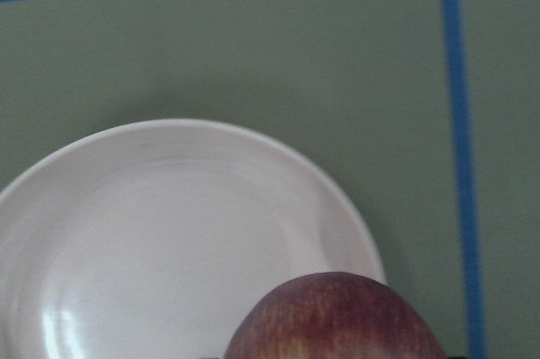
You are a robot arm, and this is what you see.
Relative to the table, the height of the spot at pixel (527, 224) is 0 cm.
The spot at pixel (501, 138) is 0 cm above the table.
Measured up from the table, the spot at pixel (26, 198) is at 2 cm.
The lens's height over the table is 23 cm.
